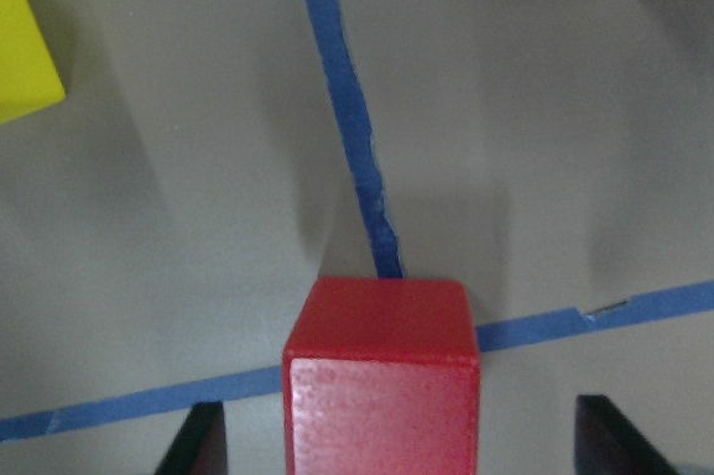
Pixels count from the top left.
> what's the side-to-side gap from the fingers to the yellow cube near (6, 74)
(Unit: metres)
It's 0.105 metres left.
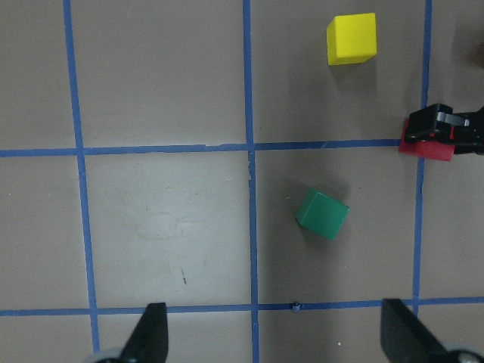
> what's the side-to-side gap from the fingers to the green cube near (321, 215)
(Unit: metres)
It's 0.085 metres right.
